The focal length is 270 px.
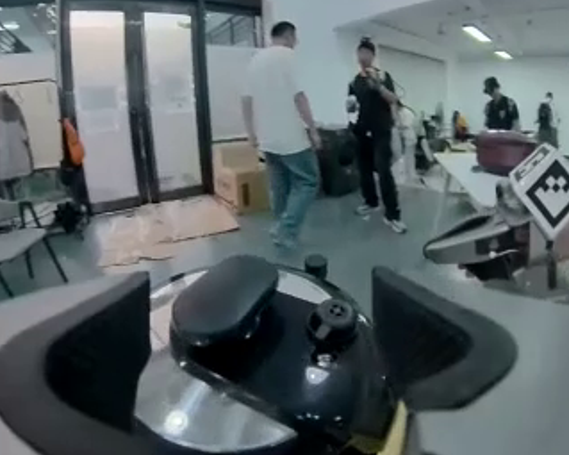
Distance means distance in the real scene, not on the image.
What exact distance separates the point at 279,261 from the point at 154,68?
2.50 m

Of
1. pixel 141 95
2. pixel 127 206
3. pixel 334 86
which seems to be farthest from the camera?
pixel 334 86

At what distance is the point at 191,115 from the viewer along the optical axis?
296.3 centimetres

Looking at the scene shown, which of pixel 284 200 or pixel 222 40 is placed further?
pixel 222 40

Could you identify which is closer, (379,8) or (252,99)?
(252,99)

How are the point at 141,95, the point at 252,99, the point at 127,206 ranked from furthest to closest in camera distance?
the point at 127,206 → the point at 141,95 → the point at 252,99

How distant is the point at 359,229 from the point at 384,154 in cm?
76.0

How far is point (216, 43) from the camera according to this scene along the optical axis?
2.78 meters

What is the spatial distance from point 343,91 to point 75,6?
385.2 cm

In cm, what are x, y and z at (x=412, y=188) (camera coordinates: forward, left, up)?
(352.6, -175.8, 46.6)

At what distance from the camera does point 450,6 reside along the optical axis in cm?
247.2

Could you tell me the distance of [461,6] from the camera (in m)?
2.56

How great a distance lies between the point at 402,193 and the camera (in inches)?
131.66

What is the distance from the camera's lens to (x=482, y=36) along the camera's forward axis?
3149 mm

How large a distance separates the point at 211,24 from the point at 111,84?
1.48 metres

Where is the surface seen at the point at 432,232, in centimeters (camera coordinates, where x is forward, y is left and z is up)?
(227.0, -128.2, -9.7)

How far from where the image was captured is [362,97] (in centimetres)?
241.2

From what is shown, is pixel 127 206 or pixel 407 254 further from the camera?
pixel 127 206

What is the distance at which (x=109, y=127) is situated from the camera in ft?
8.09

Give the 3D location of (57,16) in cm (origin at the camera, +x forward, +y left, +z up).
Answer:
(159.8, 232.3, 194.8)

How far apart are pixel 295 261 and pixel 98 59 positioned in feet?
9.31

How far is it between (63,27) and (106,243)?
228.5 centimetres

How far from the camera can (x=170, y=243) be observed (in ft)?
7.55
